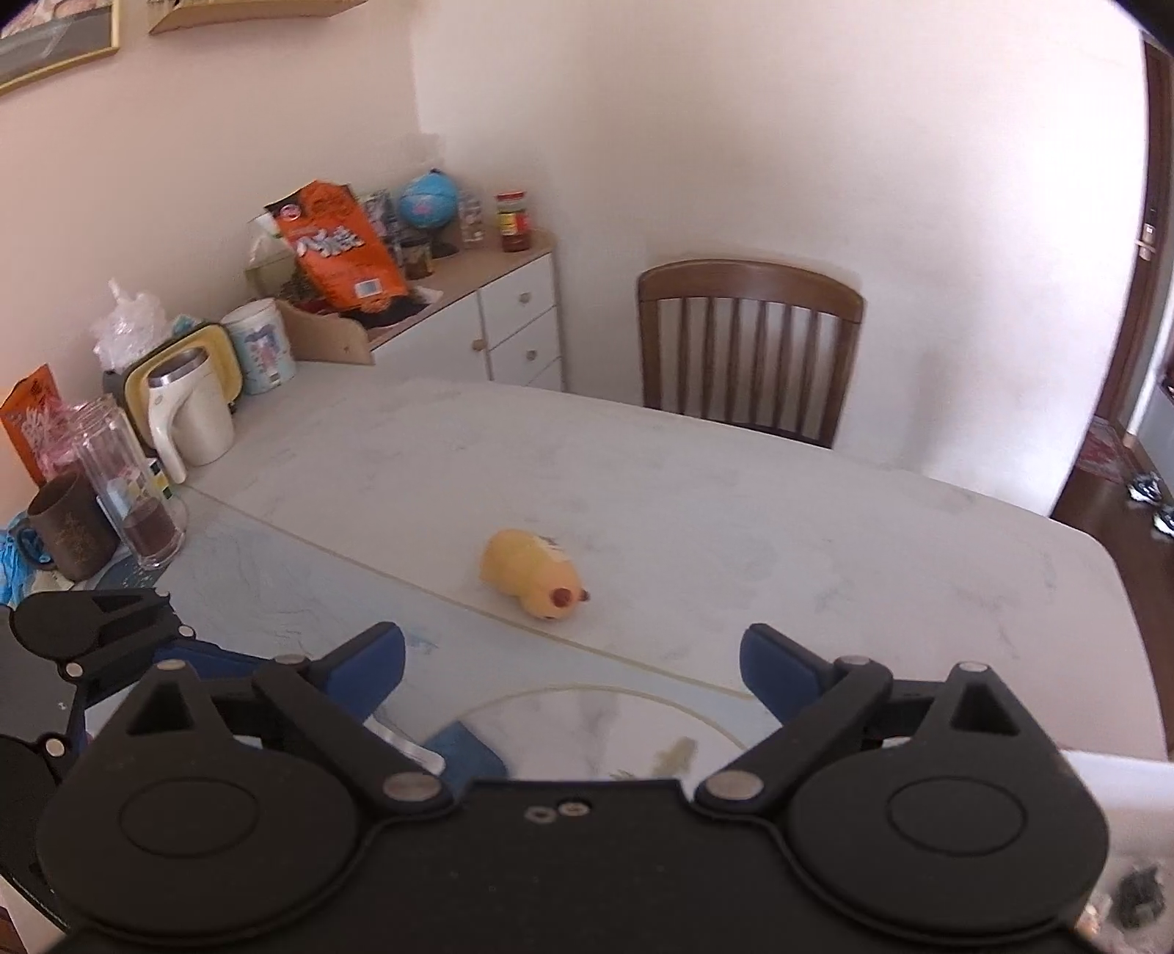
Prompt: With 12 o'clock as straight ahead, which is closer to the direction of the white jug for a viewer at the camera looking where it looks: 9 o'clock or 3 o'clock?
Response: 9 o'clock

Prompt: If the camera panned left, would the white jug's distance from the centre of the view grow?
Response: no

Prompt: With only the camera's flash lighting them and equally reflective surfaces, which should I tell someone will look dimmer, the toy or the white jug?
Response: the white jug

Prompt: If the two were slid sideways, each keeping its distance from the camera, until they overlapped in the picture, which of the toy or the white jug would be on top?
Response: the toy

